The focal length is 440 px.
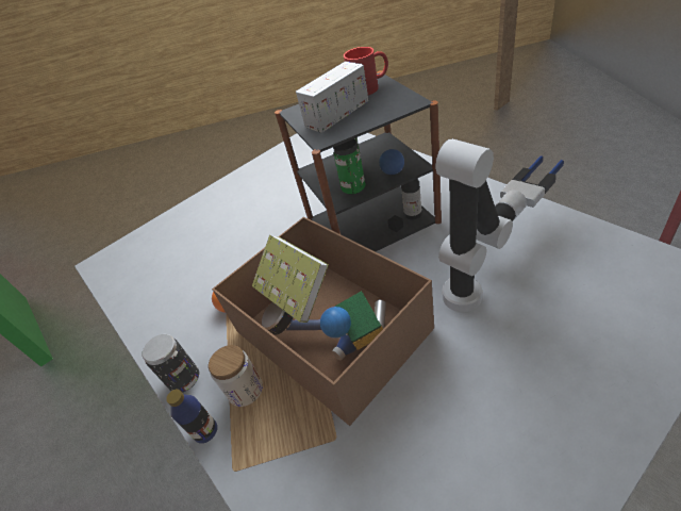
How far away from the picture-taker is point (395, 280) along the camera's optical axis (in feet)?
3.309

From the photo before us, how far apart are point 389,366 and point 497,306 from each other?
0.314m

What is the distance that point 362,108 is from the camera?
3.543 ft

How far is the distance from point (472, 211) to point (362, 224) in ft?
1.681

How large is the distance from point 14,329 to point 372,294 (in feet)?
6.155

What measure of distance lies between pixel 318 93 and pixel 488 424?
776 mm

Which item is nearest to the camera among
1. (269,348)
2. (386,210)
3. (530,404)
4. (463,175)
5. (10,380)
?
(463,175)

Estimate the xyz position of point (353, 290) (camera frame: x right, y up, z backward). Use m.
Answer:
(0.035, -0.091, -1.154)

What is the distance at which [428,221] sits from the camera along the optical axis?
4.215 feet

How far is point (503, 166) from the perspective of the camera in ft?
8.838

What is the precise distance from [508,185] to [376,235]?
384 millimetres

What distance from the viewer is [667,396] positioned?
2.711 ft

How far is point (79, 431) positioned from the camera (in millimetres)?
1913

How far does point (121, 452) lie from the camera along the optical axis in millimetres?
1804

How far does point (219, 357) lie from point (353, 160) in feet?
1.808

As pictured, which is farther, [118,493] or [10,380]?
[10,380]

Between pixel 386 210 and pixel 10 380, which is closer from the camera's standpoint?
pixel 386 210

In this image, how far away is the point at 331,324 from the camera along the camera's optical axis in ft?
2.975

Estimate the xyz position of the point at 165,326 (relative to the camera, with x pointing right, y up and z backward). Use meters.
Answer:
(-0.477, -0.193, -1.192)

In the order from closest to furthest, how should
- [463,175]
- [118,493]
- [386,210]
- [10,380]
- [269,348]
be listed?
[463,175], [269,348], [386,210], [118,493], [10,380]

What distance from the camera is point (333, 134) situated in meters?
1.012

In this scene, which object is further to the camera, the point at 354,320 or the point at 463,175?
the point at 354,320

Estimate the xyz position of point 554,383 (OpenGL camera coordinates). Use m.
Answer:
(0.433, -0.259, -0.883)
